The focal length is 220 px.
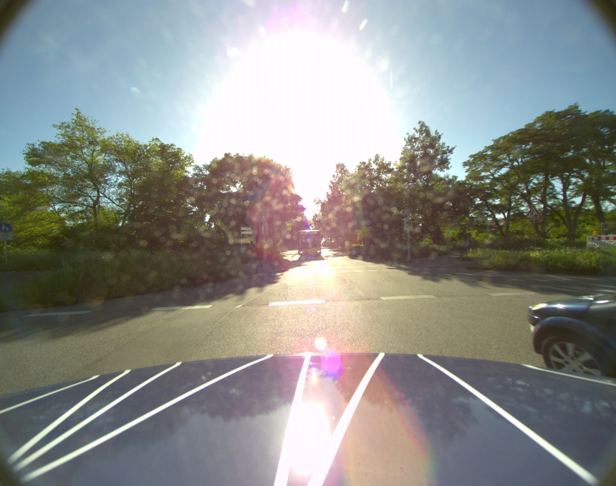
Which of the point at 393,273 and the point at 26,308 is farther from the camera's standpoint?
the point at 393,273

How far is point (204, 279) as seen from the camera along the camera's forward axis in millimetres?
8723

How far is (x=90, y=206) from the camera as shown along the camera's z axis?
640 inches

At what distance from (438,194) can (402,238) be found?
2412 centimetres

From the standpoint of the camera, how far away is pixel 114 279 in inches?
290

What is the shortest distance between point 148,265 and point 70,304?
3.01 metres

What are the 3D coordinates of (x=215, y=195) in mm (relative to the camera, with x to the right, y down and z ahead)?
(-10219, -5439, 23586)

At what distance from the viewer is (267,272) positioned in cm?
1276

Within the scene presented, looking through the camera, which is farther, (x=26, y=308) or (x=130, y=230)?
(x=130, y=230)

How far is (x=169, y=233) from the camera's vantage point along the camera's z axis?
17176 millimetres

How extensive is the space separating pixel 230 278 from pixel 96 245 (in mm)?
16418

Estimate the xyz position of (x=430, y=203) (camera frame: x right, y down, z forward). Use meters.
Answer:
(15.03, -5.18, 26.76)

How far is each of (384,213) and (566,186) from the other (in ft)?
84.5

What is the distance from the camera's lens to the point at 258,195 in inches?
909

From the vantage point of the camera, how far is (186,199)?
19.2m

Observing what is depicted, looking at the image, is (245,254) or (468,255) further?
(245,254)

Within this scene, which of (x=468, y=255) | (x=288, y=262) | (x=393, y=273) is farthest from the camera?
(x=288, y=262)

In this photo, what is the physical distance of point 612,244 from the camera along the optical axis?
613 inches

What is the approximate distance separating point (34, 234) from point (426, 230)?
52208mm

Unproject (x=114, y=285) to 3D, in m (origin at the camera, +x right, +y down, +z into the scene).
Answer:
(-6.48, 1.33, 7.18)

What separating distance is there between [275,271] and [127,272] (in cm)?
708

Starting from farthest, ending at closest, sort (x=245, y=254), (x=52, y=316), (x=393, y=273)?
(x=245, y=254), (x=393, y=273), (x=52, y=316)

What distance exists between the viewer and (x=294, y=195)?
28.0 metres
